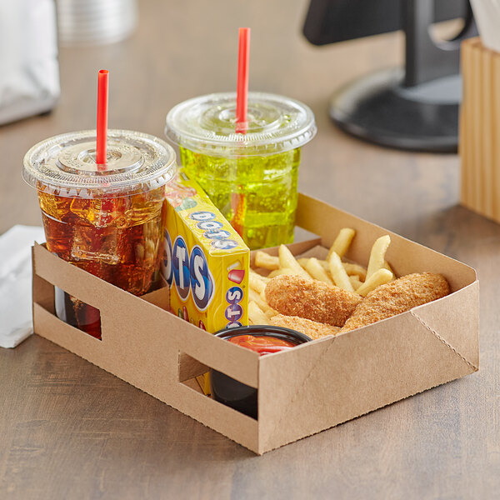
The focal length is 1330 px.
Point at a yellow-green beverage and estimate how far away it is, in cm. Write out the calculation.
Position in the image: (245, 159)
Opposite edges: (208, 96), (292, 241)
Size in pixels = √((292 - 208)² + (241 - 96)²) = 168 px
Physical size ≈ 12.6 cm
Depth = focal length × physical size / size in pixels = 1330 × 12.6 / 168 = 99.8 cm
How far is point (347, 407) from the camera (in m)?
0.858
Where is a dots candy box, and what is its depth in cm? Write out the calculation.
Position in the image: (203, 259)
Opposite edges: (180, 171), (222, 327)
Size in pixels = √((222 - 180)² + (327 - 171)²) = 162 px
Physical size ≈ 10.9 cm
Depth = focal length × physical size / size in pixels = 1330 × 10.9 / 162 = 89.5 cm
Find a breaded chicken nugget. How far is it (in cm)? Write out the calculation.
Position in the image: (397, 298)
Opposite edges: (341, 330), (445, 278)
Size in pixels = √((445 - 341)² + (330 - 278)²) = 116 px
Physical size ≈ 7.9 cm
Depth = focal length × physical size / size in pixels = 1330 × 7.9 / 116 = 90.6 cm
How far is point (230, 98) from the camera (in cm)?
106.8
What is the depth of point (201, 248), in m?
0.879
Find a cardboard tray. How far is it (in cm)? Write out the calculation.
Position in the image: (283, 374)
Opposite edges: (37, 331), (477, 344)
Size in pixels = √((477 - 37)² + (344 - 331)²) = 440 px
Physical size ≈ 28.7 cm
Depth = focal length × physical size / size in pixels = 1330 × 28.7 / 440 = 86.8 cm
